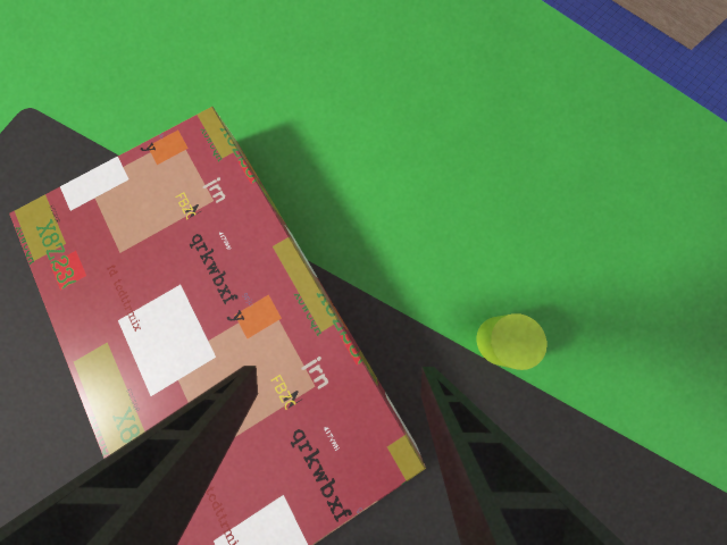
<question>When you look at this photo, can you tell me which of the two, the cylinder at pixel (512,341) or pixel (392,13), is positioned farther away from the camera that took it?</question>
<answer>Pixel (392,13) lies farther out.</answer>
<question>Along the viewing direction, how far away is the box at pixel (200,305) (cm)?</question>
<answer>17.4 cm.</answer>
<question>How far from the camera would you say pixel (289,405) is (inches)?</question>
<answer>Estimated at 6.4 in.</answer>
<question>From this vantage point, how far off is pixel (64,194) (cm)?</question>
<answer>Looks like 19.0 cm.</answer>
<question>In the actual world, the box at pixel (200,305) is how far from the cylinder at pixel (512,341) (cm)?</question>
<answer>The distance is about 17.8 cm.</answer>
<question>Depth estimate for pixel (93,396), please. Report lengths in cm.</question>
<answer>The camera is 16.5 cm from pixel (93,396).</answer>
